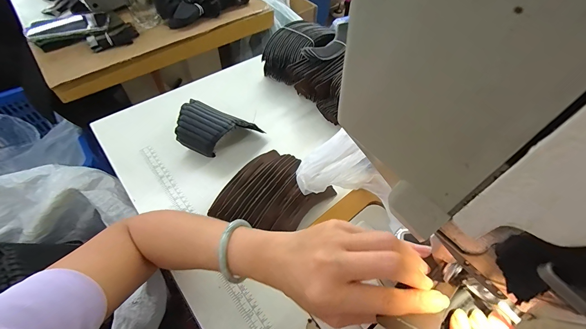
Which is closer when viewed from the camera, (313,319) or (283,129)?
(313,319)

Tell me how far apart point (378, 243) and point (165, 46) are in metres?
0.649

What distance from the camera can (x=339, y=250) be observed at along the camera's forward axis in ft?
0.620

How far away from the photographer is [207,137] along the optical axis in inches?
17.56

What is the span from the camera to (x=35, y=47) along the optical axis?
616 millimetres

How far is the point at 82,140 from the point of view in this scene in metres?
0.723

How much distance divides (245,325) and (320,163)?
0.735 ft

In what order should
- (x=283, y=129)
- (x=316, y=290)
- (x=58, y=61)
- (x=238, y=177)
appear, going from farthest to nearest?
1. (x=58, y=61)
2. (x=283, y=129)
3. (x=238, y=177)
4. (x=316, y=290)

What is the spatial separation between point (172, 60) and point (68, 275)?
21.57 inches

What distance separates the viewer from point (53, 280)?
24.6 centimetres

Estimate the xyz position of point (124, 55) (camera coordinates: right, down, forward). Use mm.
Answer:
(-360, -233, 602)

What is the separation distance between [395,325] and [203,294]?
26.5 cm

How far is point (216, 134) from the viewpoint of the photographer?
43.8cm

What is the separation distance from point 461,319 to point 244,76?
1.817ft

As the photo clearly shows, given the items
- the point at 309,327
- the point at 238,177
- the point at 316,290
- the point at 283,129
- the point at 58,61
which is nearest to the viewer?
the point at 316,290

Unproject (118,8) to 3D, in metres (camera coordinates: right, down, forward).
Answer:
(-0.426, -0.382, 0.689)

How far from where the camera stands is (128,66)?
610 mm

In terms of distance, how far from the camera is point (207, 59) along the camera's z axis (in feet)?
2.726

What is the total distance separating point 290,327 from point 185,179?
0.897 feet

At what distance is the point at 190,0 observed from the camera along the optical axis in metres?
0.660

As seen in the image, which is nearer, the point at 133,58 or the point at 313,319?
the point at 313,319

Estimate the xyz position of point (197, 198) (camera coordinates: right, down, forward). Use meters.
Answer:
(-0.152, 0.053, 0.447)
